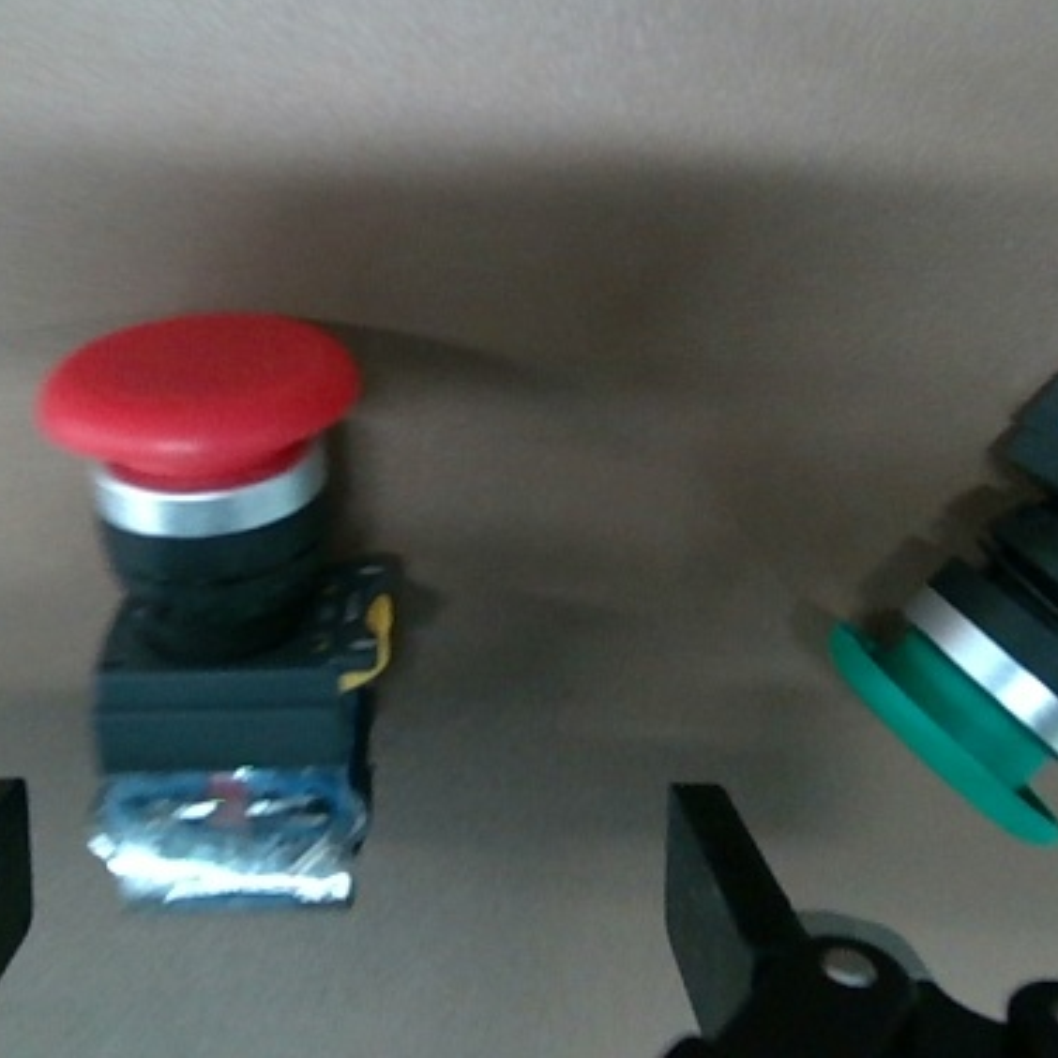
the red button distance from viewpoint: 13.3 cm
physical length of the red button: 3.8 cm
